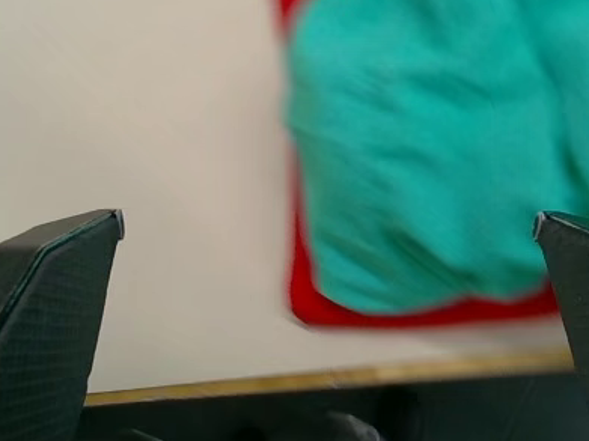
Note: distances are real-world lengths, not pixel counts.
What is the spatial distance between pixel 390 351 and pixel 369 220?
59mm

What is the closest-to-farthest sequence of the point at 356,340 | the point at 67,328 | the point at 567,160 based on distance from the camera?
the point at 67,328, the point at 567,160, the point at 356,340

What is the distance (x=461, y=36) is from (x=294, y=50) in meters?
0.054

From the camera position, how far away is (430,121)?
0.519 feet

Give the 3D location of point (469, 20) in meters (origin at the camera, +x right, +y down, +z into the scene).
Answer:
(0.046, -0.053, 0.154)

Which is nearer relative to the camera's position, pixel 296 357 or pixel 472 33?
pixel 472 33

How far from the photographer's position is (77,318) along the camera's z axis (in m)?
0.085

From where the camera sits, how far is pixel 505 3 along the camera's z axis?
0.152 metres

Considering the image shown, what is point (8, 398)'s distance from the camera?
65mm

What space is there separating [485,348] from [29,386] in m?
0.159

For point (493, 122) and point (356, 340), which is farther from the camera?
point (356, 340)

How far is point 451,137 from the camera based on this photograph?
0.511 feet

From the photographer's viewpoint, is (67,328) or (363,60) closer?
(67,328)

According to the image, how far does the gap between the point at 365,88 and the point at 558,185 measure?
59mm

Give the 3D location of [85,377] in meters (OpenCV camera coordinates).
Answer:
(-0.031, 0.023, 0.089)

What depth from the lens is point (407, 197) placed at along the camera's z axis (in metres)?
0.162

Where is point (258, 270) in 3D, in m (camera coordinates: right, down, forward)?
(-0.015, 0.020, 0.239)

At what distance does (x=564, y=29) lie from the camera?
0.143 metres

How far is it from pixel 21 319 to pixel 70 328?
0.047 feet

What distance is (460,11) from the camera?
157 millimetres

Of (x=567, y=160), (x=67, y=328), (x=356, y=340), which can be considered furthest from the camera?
(x=356, y=340)

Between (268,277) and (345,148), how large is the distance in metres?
0.082

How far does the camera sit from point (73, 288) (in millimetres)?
82
